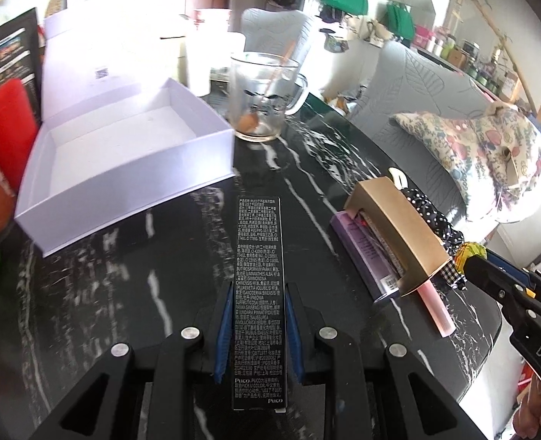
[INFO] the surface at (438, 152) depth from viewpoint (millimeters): 332
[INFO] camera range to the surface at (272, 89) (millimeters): 235
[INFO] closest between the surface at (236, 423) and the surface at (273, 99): surface at (236, 423)
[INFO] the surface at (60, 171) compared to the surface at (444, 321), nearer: surface at (444, 321)
